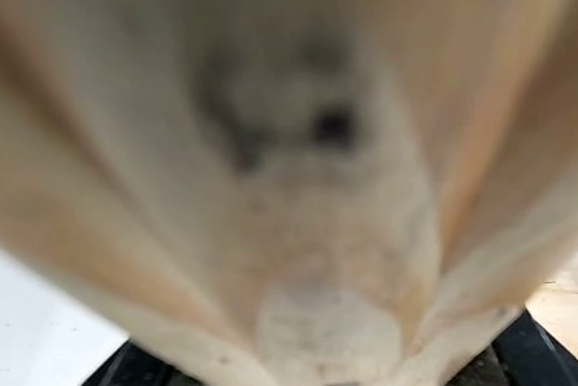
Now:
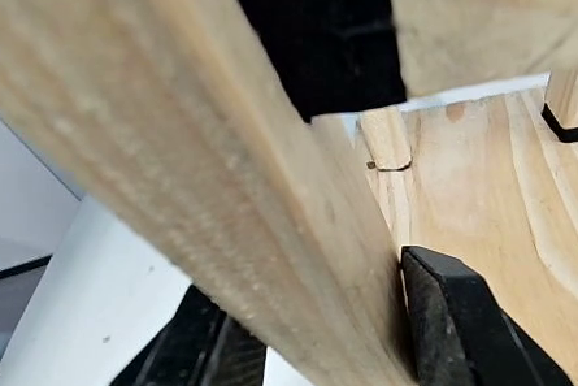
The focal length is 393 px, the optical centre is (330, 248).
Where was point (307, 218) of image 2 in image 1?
moved
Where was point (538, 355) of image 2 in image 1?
on the gripper
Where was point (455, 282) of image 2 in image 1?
on the gripper
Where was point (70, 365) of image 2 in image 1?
out of view
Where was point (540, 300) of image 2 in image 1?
out of view
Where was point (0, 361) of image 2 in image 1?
out of view
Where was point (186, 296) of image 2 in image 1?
on the gripper
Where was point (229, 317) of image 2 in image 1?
on the gripper
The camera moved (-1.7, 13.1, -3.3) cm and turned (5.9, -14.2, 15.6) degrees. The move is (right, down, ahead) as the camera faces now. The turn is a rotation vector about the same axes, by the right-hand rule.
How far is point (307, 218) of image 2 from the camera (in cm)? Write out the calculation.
Same point in image 1: it moved, so can't triangulate
Depth by eye ≈ 5.2 cm
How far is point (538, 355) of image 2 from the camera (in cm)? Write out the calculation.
Same point in image 1: it moves with the camera, so can't triangulate
Depth by eye ≈ 6.1 cm
